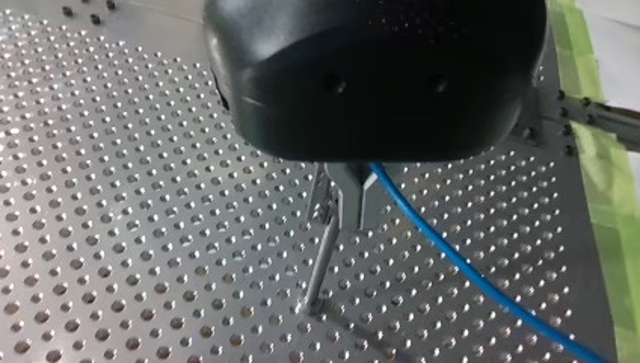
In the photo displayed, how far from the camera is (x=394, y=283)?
342 mm

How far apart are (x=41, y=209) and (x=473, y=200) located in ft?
1.127

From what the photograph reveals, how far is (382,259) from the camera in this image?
0.353 metres

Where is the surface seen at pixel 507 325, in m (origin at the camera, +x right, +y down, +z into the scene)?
(0.133, 0.095, 0.336)

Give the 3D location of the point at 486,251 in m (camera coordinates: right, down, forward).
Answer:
(0.131, 0.045, 0.373)

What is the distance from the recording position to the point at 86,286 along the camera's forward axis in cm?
30.6

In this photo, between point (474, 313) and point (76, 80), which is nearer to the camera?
point (474, 313)

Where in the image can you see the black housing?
(378,74)

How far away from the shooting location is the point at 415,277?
0.348 m

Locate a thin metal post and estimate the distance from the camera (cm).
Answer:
(323, 253), 26.4 cm

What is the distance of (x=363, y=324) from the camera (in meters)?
0.320

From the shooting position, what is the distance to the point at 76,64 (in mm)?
433

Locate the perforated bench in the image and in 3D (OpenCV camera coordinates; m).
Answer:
(113,227), at (-0.153, 0.023, 0.334)

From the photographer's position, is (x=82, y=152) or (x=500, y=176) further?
(x=500, y=176)

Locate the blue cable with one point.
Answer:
[470,273]

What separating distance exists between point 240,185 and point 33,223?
0.488 feet

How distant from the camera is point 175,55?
45.9 cm

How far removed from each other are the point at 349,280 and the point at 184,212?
0.135 metres

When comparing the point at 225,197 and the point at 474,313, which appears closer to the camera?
the point at 474,313

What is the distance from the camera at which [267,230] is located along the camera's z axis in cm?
35.3

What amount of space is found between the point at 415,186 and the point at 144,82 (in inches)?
10.56
